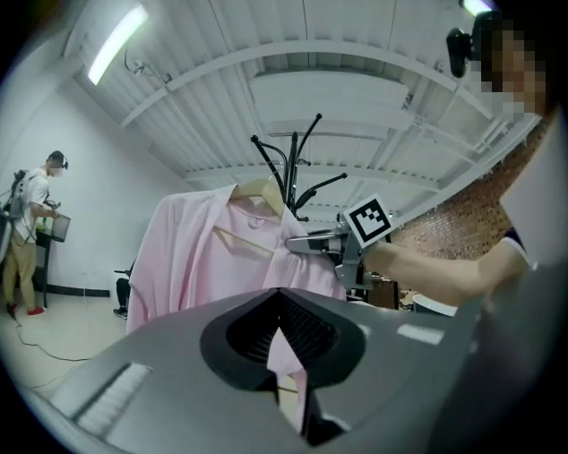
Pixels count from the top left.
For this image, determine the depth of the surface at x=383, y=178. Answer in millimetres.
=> 1996
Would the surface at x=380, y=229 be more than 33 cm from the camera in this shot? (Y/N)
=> N
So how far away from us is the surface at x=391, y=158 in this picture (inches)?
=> 68.5
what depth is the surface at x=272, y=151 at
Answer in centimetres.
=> 204.4
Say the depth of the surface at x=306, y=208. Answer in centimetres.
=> 382.3
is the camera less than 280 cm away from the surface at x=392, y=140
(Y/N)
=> Y
